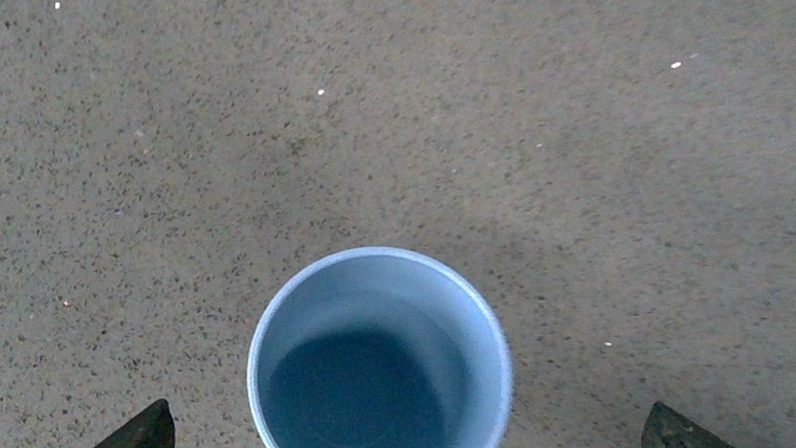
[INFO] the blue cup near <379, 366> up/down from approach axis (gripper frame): down: 0.09 metres
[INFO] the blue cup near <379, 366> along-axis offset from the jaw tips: 0.14 metres
